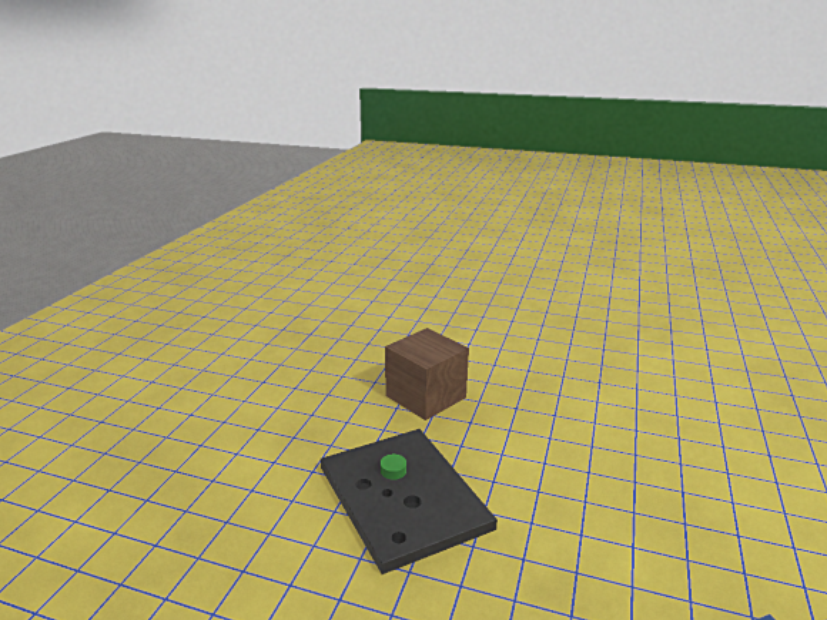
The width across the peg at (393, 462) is 0.017 meters.
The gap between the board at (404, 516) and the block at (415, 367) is 0.021 meters.
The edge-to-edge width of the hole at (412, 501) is 0.011 meters.
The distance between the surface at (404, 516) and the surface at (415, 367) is 0.119 meters.
